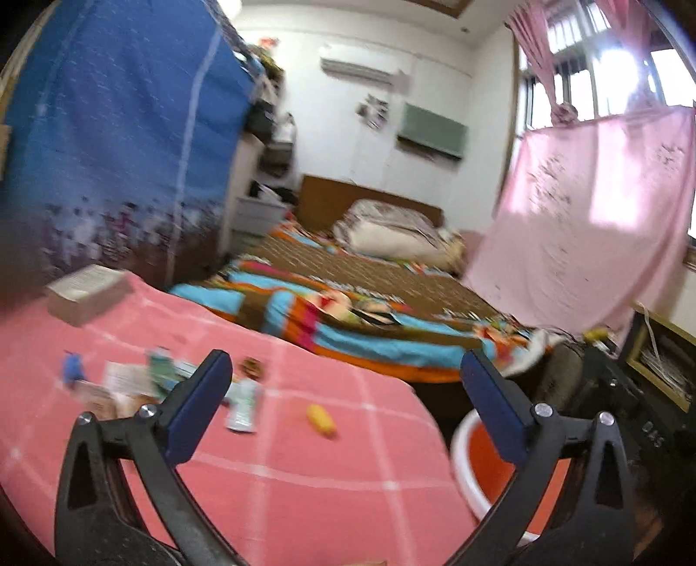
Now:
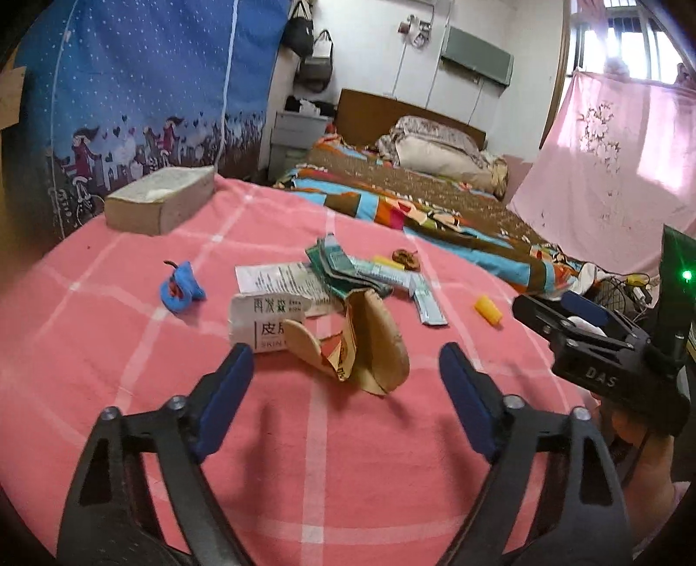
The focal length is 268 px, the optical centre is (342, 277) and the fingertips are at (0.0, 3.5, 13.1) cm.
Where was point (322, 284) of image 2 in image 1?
[151, 385]
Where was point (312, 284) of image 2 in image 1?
[149, 385]
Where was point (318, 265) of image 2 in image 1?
[152, 373]
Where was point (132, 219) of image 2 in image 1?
[61, 309]
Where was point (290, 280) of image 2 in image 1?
[134, 379]
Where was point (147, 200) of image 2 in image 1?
[70, 298]
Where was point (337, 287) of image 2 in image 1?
[160, 391]
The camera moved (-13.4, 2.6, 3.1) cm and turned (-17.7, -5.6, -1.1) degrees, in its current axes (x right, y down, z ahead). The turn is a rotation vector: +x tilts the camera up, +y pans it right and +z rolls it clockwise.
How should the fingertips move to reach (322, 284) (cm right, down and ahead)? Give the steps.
Same point in image 1: (151, 385)
Lens distortion: too large to triangulate
Estimated depth ≈ 18.4 cm
Right of the camera = (x − centre x) × depth ÷ focal length = (322 − 342) × 18.4 ÷ 268 = -1.4 cm
Down from the camera = (y − centre y) × depth ÷ focal length = (284 − 277) × 18.4 ÷ 268 = 0.5 cm
Offset = (right, down, depth) − fingertips = (-1.4, 0.5, 18.4) − (0.0, 3.5, 13.1) = (-1.4, -3.0, 5.3) cm
Between the fingers? no
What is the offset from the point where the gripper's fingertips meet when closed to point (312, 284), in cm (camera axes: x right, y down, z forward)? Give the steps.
Same point in image 1: (149, 385)
Lens distortion: too large to triangulate
Estimated depth ≈ 18.3 cm
Right of the camera = (x − centre x) × depth ÷ focal length = (312 − 342) × 18.3 ÷ 268 = -2.0 cm
Down from the camera = (y − centre y) × depth ÷ focal length = (284 − 277) × 18.3 ÷ 268 = 0.5 cm
Offset = (right, down, depth) − fingertips = (-2.0, 0.5, 18.3) − (0.0, 3.5, 13.1) = (-2.0, -3.0, 5.2) cm
Between the fingers? no
